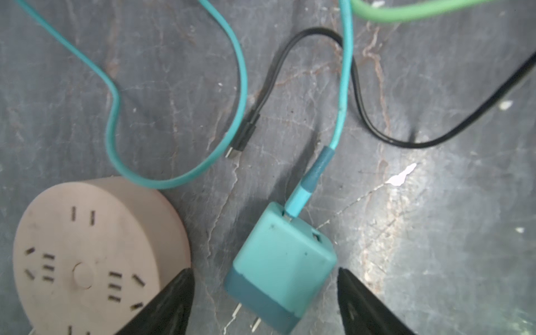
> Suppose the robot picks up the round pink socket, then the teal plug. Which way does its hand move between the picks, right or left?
Right
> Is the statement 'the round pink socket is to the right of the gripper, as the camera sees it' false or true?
False
